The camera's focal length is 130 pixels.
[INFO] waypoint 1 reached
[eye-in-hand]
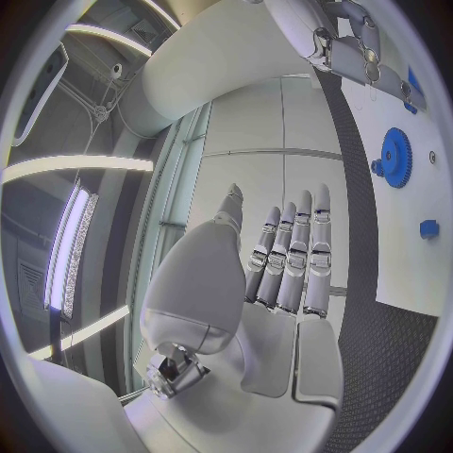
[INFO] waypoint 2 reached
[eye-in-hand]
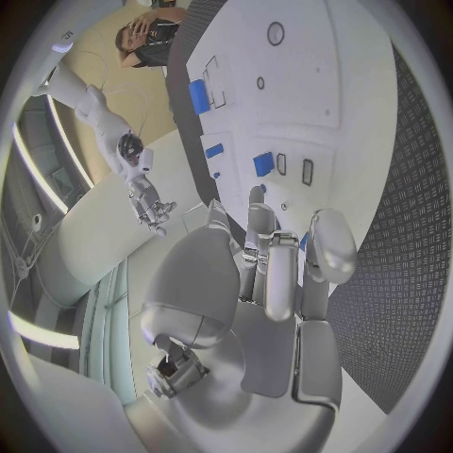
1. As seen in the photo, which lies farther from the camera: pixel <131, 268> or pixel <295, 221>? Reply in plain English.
Of the pair pixel <131, 268> and pixel <295, 221>, the one farther out is pixel <131, 268>.
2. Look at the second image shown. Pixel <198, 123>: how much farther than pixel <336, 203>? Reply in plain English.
From the camera, pixel <198, 123> is more distant than pixel <336, 203> by 0.22 m.
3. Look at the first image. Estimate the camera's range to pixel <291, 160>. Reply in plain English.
The camera depth at pixel <291, 160> is 0.94 m.
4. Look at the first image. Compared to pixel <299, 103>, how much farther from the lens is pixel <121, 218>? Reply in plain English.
Subtracting the depth of pixel <299, 103> from that of pixel <121, 218> gives 0.56 m.
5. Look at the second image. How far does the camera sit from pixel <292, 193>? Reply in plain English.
Seen from the camera, pixel <292, 193> lies at a depth of 0.15 m.
